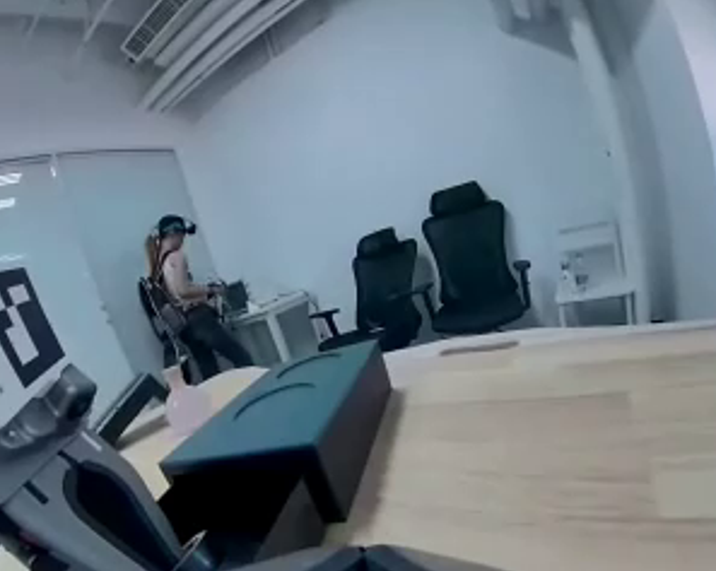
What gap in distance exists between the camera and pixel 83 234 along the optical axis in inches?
94.95

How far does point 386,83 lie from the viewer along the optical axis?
7.971 ft

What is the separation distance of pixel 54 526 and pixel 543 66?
8.749ft

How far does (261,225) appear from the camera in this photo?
3104 millimetres

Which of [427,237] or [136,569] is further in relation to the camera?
[427,237]

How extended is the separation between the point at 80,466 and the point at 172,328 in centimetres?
234.2

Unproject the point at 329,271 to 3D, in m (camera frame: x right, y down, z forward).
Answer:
(-0.229, -0.118, 2.915)

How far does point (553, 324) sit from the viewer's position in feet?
7.316

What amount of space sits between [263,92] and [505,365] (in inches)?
122.35

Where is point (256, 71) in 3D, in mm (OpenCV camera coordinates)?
(-817, -1785, 2873)

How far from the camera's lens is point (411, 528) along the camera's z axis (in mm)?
197

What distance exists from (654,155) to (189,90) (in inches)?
130.02

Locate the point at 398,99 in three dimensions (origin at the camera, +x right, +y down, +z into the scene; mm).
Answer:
(265, -1256, 2416)

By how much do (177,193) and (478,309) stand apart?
2.720 m

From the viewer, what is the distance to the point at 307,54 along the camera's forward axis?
8.696 ft

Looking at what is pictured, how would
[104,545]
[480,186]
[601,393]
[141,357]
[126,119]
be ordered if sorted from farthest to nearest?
[126,119] > [141,357] > [480,186] > [601,393] > [104,545]

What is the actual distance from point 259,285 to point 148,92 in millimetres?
1907

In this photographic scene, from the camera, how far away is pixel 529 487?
0.200 metres

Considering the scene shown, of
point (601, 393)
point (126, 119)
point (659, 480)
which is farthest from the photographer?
point (126, 119)

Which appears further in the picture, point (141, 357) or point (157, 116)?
point (157, 116)

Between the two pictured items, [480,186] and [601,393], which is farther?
[480,186]

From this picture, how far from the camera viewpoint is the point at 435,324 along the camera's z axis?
6.745 ft

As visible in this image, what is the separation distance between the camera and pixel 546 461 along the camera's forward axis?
22.1 cm
